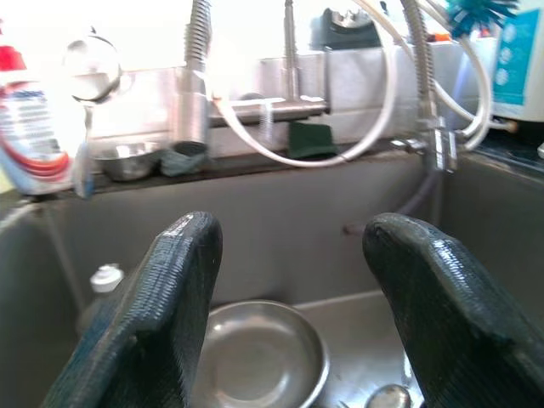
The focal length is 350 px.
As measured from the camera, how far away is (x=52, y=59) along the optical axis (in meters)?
0.396

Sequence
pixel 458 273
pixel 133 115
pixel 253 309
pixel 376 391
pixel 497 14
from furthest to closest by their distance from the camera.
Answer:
pixel 253 309
pixel 133 115
pixel 376 391
pixel 497 14
pixel 458 273

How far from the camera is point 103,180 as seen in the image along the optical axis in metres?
0.411

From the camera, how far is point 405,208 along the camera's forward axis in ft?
1.524

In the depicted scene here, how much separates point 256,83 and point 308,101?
0.248 ft

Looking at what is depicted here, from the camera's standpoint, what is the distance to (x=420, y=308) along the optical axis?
0.239 ft

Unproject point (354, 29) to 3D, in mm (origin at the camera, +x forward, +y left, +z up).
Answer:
(461, -113, 228)

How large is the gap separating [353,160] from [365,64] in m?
0.134

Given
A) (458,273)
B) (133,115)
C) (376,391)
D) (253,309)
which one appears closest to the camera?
(458,273)

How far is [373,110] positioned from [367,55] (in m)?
0.074

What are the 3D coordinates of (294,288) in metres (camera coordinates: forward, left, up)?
(0.484, -0.032, -0.130)

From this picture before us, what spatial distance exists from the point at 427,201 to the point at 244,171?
0.257 meters

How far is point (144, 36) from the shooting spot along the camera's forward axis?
0.424 meters

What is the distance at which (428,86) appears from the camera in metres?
0.314

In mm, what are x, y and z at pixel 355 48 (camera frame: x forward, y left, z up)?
(464, -115, 202)

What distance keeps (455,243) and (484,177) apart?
37.7 centimetres

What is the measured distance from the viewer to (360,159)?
1.436 feet

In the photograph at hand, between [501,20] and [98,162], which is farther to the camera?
[98,162]

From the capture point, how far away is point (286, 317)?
18.78 inches

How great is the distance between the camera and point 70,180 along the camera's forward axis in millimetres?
394

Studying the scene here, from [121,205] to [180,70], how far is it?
24.5 cm

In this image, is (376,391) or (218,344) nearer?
(376,391)

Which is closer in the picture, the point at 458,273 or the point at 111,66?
the point at 458,273
